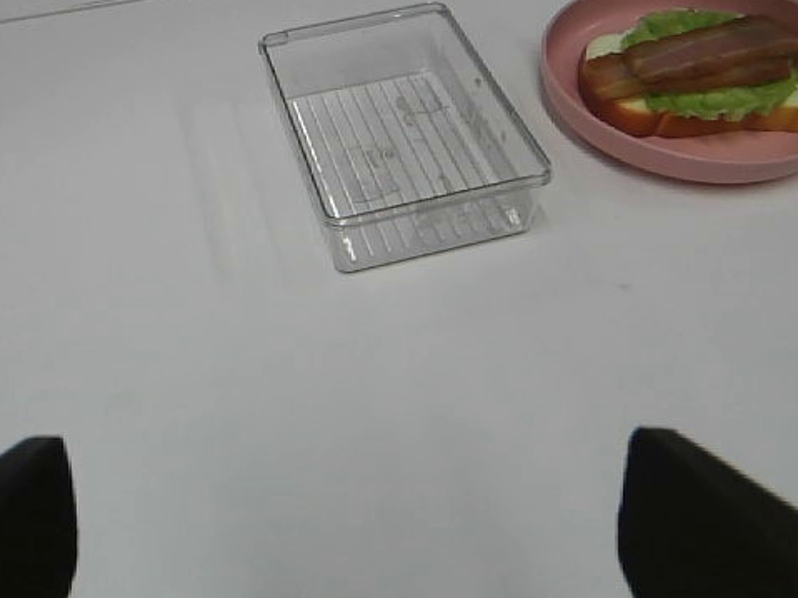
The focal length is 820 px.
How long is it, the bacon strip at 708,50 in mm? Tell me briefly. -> Around 111 millimetres long.
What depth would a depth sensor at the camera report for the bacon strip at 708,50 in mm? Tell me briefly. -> Looks like 538 millimetres.
